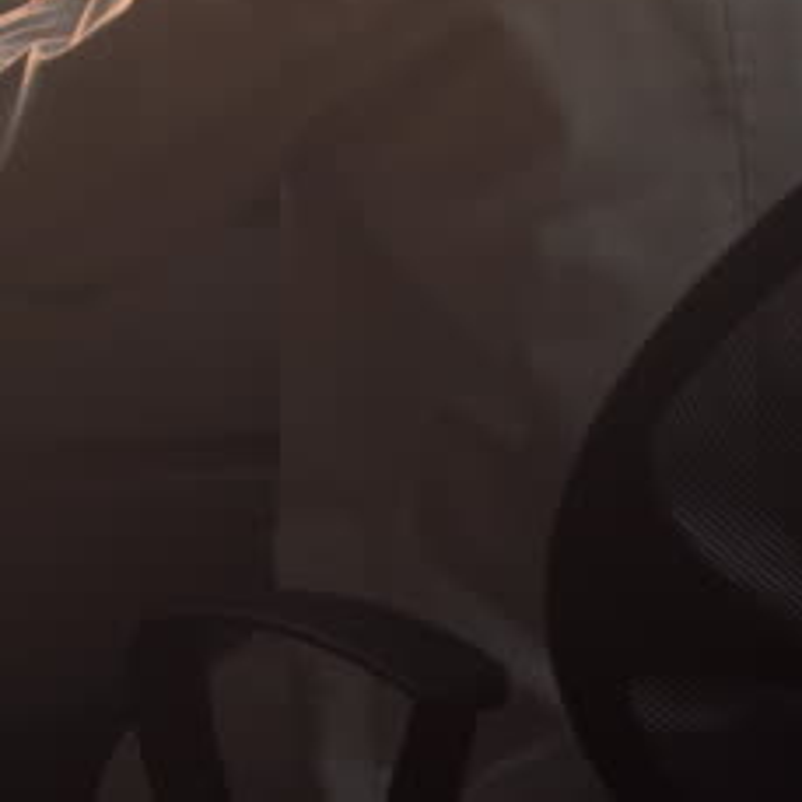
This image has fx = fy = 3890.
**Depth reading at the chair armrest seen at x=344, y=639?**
The depth is 1.99 meters.

